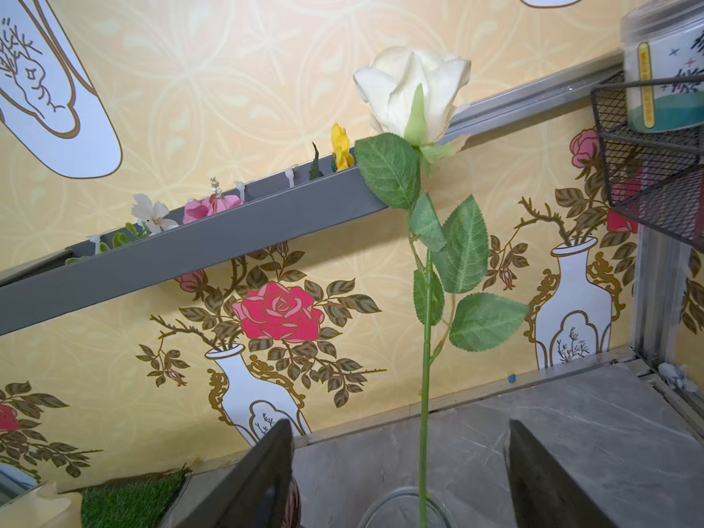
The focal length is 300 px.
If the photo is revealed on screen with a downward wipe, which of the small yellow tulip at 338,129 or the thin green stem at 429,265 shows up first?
the small yellow tulip

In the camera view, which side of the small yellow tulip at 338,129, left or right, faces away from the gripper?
left

